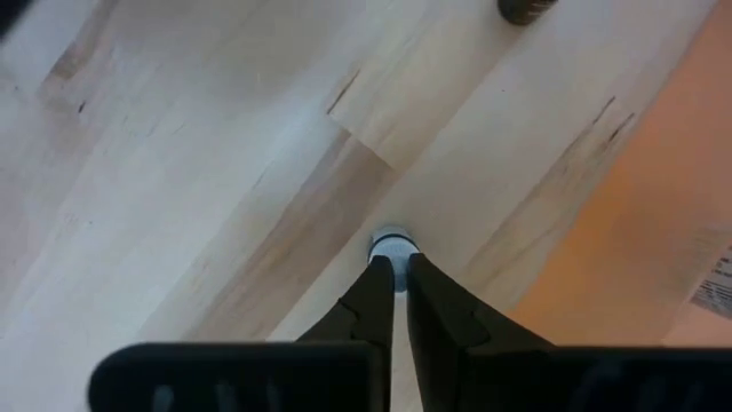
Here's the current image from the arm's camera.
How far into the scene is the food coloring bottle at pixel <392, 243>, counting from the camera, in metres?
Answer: Maybe 0.124 metres.
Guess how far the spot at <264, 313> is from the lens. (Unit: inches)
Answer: Roughly 6.1 inches from the viewpoint.
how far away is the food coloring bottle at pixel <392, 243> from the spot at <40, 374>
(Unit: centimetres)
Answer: 16.3 centimetres or so.
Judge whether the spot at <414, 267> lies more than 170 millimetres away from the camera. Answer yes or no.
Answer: No
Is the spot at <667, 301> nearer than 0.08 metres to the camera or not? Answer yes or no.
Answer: No
